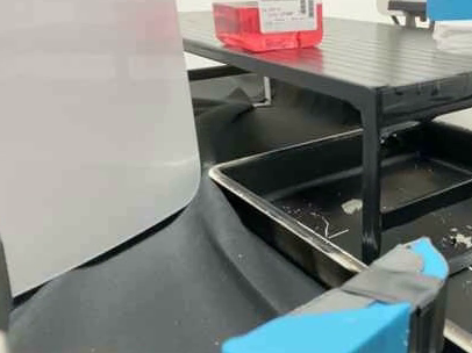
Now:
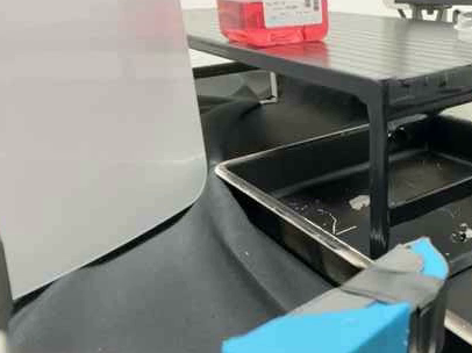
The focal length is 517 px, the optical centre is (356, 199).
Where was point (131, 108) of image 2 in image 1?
[127, 111]
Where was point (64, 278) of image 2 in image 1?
[58, 278]
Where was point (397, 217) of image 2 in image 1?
[388, 222]
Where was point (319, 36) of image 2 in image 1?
[313, 42]
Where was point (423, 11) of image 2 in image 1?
[417, 18]
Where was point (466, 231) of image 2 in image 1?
[457, 236]
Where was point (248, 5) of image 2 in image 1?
[244, 10]
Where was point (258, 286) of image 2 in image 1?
[251, 288]
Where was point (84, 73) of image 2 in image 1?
[80, 76]
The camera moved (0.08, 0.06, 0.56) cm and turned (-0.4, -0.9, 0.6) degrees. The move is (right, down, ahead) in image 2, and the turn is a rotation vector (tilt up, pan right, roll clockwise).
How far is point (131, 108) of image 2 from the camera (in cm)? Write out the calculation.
Match in image 1: (127, 111)
Lens distortion: small
Without the rotation = (127, 111) rotated by (0.4, 0.9, -0.6) degrees = (135, 110)
Shift in x = 135 − 131 = 4 px, too small to triangulate
Estimated depth ≈ 40.5 cm
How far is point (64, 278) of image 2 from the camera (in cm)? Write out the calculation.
Match in image 1: (58, 278)
Lens distortion: too large to triangulate
Estimated depth ≈ 38.0 cm
